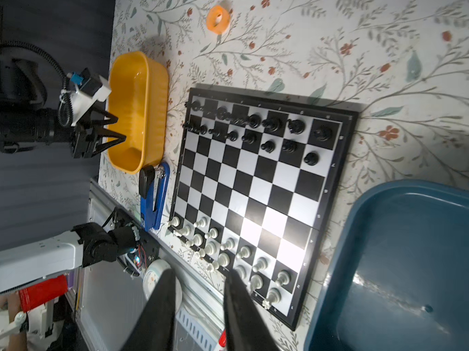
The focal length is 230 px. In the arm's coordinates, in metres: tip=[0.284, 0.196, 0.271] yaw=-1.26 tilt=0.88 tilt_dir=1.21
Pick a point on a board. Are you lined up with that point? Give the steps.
Board: at (263, 196)
Going straight down, the gripper lands at: (342, 199)
Error right in the picture ~ -0.099 m
Error up in the picture ~ -0.006 m
Picture right, in the arm's axes = (cos(yaw), sin(yaw)) = (cos(-1.26), sin(-1.26)) = (0.306, -0.952)
Picture up, in the arm's axes = (-sin(yaw), cos(yaw)) = (0.952, 0.306)
Move = error right * picture right + error up * picture up = -0.099 * (0.306, -0.952) + (-0.006) * (0.952, 0.306) = (-0.036, 0.092) m
Target = tip + move = (0.284, 0.196) + (-0.036, 0.092) = (0.248, 0.288) m
Distance to move = sqrt((-0.036)**2 + 0.092**2) = 0.099 m
Lined up (within 0.02 m)? 0.099 >= 0.02, so no
